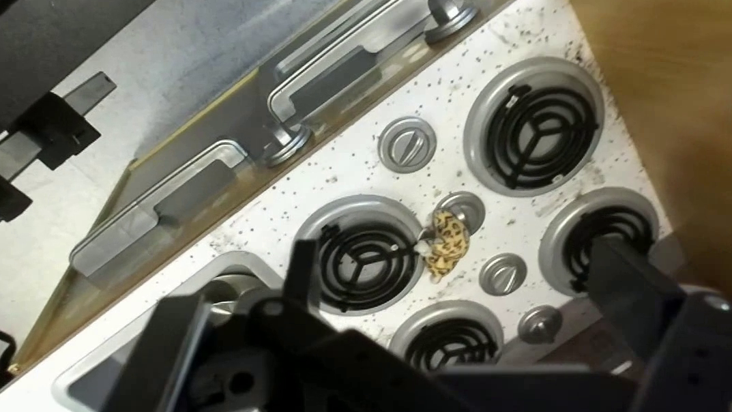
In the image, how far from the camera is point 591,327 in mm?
588

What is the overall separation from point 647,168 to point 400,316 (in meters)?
0.287

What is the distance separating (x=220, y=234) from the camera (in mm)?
452

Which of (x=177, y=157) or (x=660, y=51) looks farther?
(x=177, y=157)

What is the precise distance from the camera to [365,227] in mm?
468

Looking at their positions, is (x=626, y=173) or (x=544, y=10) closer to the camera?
(x=544, y=10)

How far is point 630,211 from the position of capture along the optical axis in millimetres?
508

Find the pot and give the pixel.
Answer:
[234,286]

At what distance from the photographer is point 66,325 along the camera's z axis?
50.0 centimetres

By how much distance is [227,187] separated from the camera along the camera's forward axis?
1.682ft

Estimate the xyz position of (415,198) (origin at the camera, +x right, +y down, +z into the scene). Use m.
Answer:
(0.046, -0.007, 0.473)

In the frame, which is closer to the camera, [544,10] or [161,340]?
[161,340]

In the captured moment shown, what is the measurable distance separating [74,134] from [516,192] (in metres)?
0.371

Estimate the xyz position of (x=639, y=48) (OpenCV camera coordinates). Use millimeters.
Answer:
(195, -112, 352)

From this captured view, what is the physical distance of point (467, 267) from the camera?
1.706 ft

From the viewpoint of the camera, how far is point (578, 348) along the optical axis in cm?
58.1

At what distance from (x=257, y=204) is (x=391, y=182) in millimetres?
122

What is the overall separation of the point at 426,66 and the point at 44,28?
0.886ft
